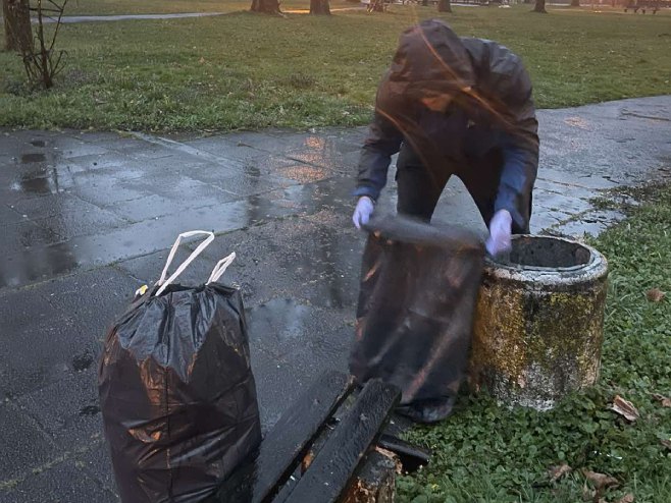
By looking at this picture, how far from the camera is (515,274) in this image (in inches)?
114

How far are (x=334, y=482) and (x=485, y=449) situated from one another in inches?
40.9

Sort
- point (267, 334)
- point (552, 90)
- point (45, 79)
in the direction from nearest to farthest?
point (267, 334) < point (45, 79) < point (552, 90)

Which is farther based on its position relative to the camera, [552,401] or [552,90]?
[552,90]

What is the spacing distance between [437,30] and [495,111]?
0.48m

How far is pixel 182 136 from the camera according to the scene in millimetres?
8320

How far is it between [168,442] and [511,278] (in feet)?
5.21

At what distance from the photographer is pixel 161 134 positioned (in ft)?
27.4

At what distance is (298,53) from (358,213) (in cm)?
1471

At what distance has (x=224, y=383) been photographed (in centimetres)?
201

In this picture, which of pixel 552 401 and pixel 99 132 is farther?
pixel 99 132

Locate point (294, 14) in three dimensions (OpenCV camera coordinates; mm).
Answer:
(-1898, -10897, 31688)

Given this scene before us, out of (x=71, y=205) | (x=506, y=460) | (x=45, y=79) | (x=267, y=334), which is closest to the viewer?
(x=506, y=460)

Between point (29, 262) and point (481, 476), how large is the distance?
3359 millimetres

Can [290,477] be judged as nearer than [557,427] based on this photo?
Yes

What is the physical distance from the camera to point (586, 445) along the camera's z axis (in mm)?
2824

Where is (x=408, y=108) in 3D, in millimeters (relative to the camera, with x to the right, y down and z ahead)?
(313, -615, 2959)

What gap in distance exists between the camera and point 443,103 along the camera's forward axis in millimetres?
2746

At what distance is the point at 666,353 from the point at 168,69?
10757mm

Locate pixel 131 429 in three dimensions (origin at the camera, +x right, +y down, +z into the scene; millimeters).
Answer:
(-591, 514, 1993)

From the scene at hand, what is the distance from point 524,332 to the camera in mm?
2938

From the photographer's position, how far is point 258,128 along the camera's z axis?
29.1ft

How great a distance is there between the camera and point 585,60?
60.5ft
